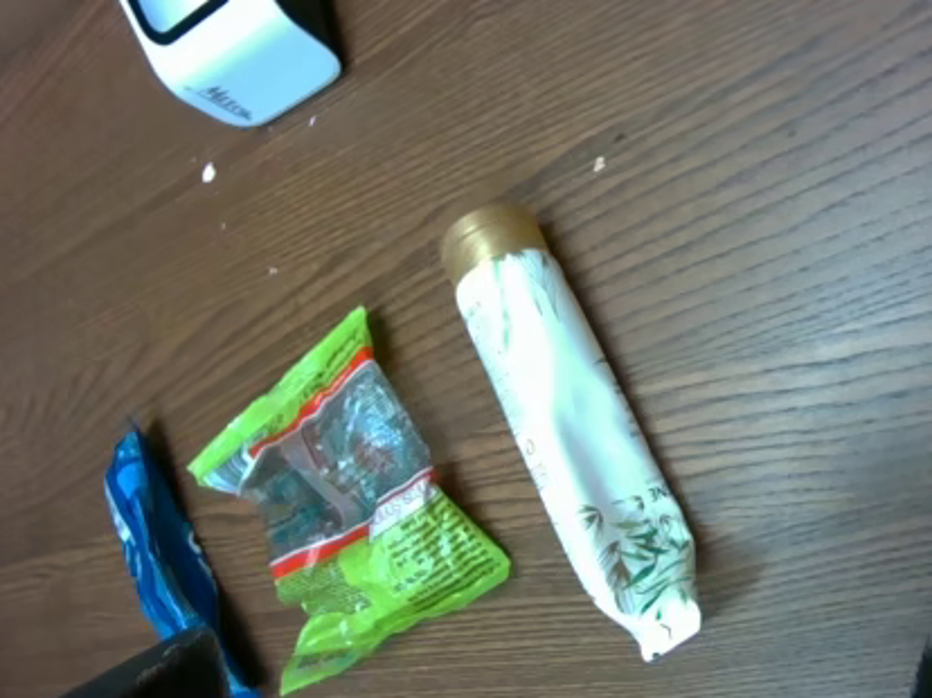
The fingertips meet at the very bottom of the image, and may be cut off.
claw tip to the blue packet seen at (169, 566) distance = 43.4 cm.
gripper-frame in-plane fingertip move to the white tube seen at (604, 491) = Right: 1.5 cm; down: 8.7 cm.
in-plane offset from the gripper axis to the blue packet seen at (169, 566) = Left: 24.6 cm; down: 20.7 cm.
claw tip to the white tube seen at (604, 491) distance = 20.5 cm.
